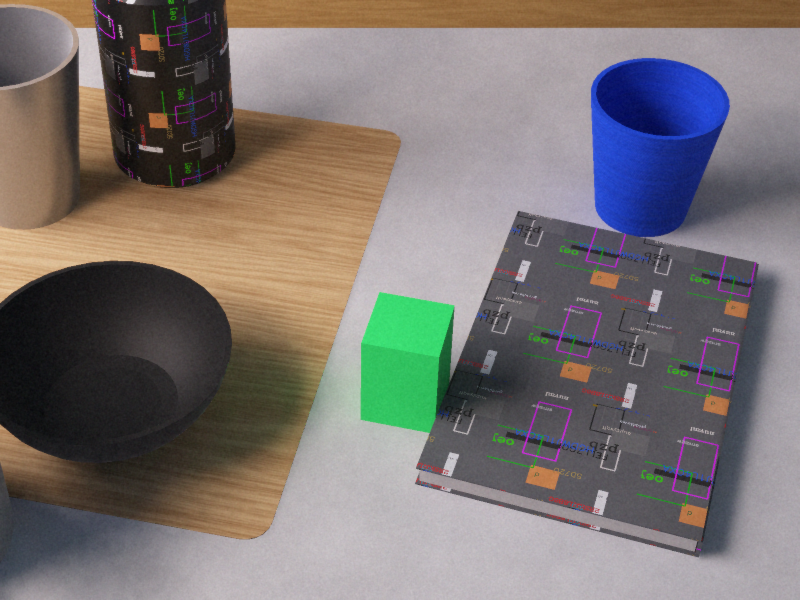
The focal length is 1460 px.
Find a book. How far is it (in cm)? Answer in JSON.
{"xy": [596, 383], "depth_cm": 74.4}
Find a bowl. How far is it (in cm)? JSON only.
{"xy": [109, 359], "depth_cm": 75.8}
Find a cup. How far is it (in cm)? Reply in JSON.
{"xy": [649, 165], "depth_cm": 80.1}
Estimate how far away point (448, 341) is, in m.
0.723
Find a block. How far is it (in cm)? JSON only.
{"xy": [406, 361], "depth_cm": 70.3}
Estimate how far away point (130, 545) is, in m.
0.679
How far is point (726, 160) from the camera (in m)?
0.901
